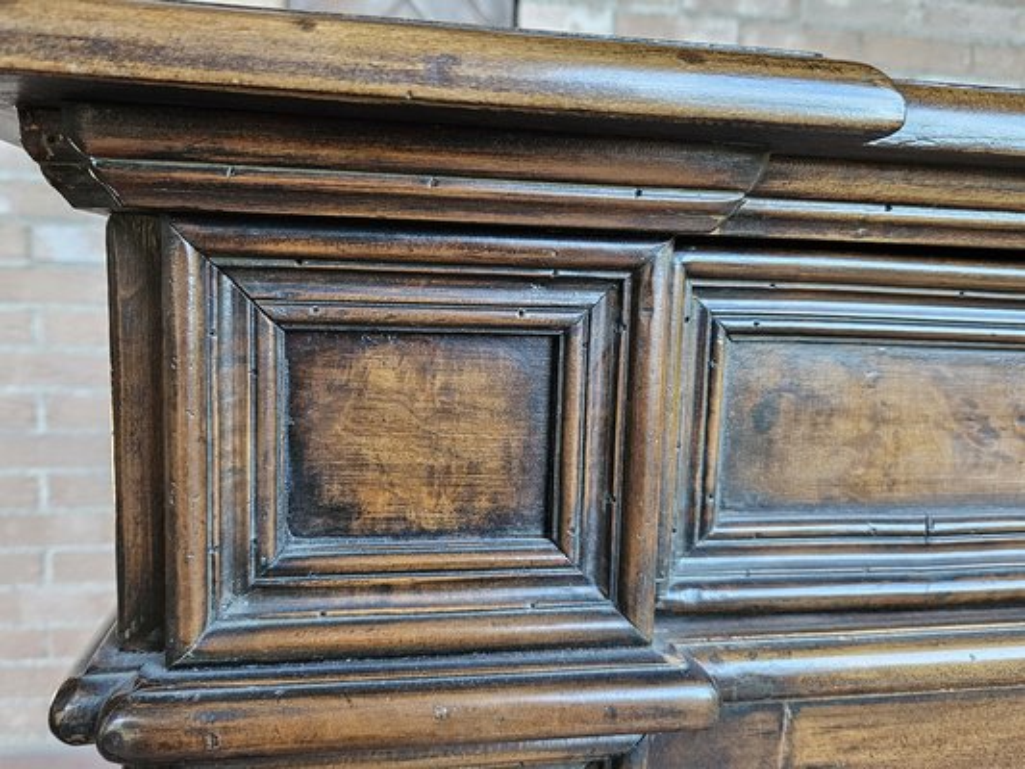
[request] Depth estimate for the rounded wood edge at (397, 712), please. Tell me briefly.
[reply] 43.9 cm from the camera.
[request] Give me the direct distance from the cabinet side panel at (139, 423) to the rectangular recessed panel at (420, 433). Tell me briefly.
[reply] roughly 9.6 cm
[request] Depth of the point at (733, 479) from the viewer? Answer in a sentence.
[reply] It's 48.3 cm away.
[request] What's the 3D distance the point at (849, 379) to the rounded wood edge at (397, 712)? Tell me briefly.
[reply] Approximately 20.4 cm.
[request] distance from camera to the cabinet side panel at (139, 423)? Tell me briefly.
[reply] 44.6 cm or so.
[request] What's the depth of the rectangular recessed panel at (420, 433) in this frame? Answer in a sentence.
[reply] The camera is 44.6 cm from the rectangular recessed panel at (420, 433).
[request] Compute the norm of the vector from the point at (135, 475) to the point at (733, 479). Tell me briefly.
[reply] Approximately 21.5 cm.
